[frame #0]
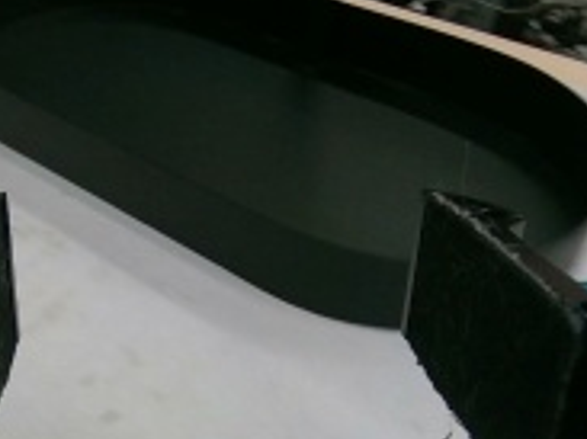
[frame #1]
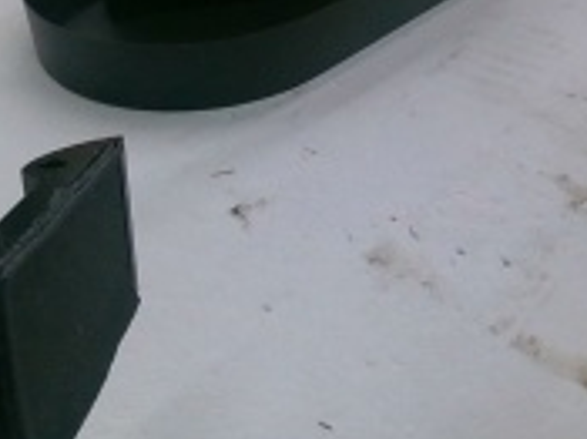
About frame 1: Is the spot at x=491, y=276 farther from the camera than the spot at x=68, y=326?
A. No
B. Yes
B
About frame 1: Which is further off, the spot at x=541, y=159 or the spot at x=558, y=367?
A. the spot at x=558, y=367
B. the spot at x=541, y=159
B
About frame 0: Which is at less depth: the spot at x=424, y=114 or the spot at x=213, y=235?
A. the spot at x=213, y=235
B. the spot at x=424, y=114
A
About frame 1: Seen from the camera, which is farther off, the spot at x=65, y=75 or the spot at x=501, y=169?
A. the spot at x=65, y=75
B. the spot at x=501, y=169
A
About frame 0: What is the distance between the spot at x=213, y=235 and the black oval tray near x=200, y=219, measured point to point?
0.7 centimetres
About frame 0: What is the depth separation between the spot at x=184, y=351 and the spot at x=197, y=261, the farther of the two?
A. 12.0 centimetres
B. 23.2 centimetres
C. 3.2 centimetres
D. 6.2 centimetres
C
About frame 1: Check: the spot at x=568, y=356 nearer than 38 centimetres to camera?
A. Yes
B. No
A
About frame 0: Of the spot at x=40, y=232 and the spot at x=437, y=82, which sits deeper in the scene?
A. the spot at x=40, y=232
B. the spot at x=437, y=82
B
